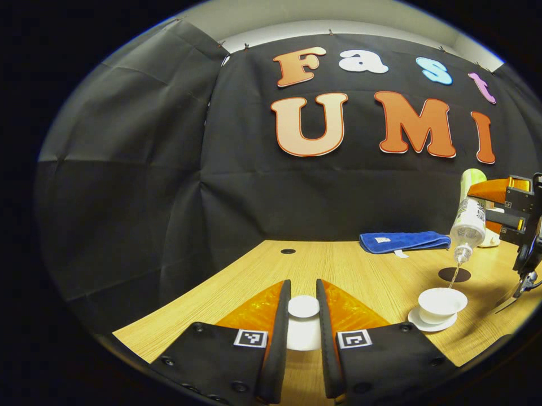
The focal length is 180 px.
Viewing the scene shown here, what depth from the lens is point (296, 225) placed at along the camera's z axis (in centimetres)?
76.3

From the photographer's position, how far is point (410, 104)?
471 millimetres

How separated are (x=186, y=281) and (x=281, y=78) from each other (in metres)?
1.078

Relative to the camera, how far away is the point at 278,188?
755 millimetres

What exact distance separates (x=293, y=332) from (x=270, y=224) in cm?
72.0

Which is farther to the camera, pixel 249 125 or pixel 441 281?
pixel 249 125

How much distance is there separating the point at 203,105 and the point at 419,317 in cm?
105.2

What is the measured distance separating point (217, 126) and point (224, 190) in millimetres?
341

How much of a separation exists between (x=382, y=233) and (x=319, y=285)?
662 mm

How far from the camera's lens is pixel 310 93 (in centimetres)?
63.1

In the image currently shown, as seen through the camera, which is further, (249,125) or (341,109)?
(249,125)

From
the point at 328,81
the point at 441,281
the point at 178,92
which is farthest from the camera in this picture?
the point at 328,81

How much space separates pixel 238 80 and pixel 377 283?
3.590ft

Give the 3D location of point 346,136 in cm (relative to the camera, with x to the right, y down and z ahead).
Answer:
(28.4, -30.2, 61.6)

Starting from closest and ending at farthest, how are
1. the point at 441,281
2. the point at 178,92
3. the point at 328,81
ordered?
the point at 441,281 → the point at 178,92 → the point at 328,81

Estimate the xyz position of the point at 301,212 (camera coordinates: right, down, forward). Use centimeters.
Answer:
(12.7, 4.4, 74.2)

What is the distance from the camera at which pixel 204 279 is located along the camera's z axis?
70.0 cm

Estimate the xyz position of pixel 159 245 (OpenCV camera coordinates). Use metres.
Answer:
(-0.390, 0.156, 0.520)

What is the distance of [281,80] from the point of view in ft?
2.185

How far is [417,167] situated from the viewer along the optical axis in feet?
1.727

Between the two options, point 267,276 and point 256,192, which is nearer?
point 267,276

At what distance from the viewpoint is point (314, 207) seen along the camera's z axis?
2.363ft

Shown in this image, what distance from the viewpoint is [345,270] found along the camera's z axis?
0.441 meters
